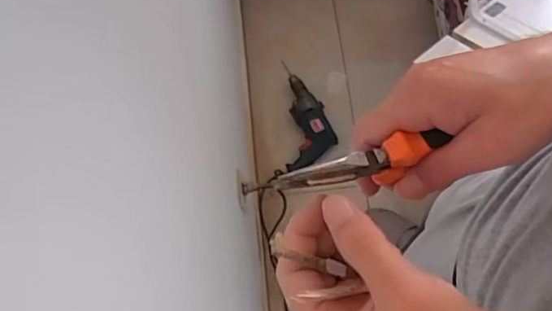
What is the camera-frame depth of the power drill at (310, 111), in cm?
159.4
